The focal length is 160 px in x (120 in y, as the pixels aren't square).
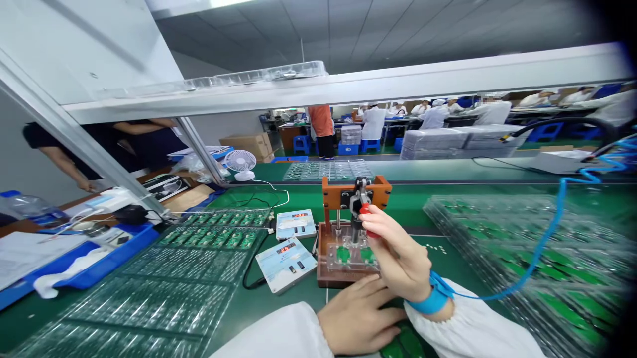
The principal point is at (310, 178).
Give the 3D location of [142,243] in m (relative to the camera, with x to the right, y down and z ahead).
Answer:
(-0.525, 0.269, 0.488)

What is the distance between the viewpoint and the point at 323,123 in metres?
2.566

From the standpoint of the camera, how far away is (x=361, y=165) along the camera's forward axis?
3.253 feet

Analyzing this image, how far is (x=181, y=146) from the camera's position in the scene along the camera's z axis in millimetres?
1484

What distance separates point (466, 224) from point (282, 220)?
513 mm

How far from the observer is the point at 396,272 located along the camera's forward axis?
0.580ft

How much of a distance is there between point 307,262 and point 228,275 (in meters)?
0.199

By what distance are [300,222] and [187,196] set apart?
0.694m

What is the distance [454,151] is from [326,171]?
83.29 inches

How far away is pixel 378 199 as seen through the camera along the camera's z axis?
0.968 ft

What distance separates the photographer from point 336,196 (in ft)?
0.975

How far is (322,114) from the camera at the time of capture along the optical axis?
2419 millimetres

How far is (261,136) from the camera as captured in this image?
2.265 metres

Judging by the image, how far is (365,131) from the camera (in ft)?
10.967

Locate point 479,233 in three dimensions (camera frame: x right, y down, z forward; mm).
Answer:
(420, 179, 386)

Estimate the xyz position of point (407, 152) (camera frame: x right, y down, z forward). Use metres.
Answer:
(1.364, -0.495, 2.174)

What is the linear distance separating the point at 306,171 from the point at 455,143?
2.120 meters

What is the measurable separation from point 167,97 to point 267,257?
1.733ft
